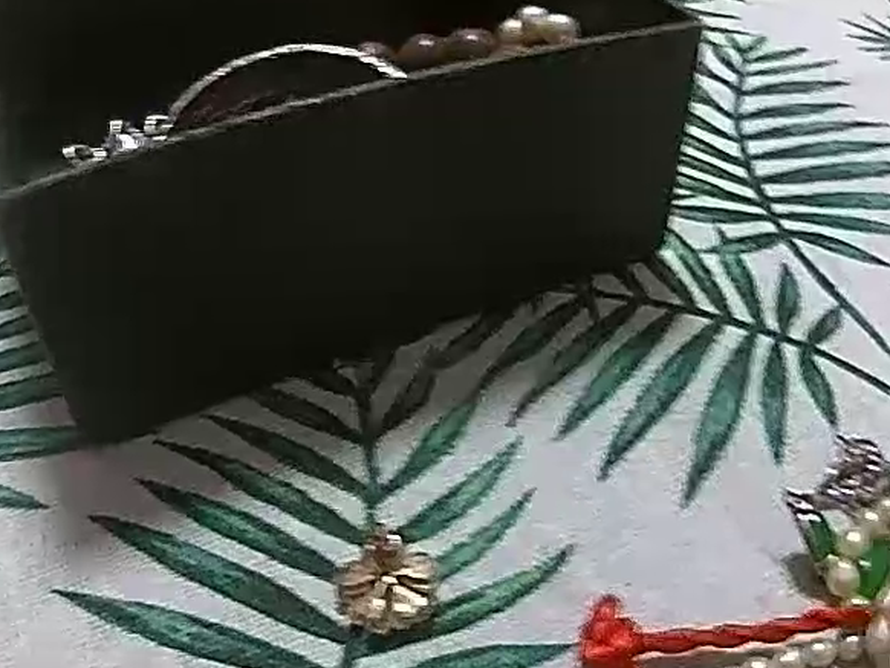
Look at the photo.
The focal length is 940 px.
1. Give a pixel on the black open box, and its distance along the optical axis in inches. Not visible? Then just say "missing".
[338, 191], 6 inches
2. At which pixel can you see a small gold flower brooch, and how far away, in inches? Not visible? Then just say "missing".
[387, 584], 6 inches
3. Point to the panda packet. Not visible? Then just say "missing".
missing
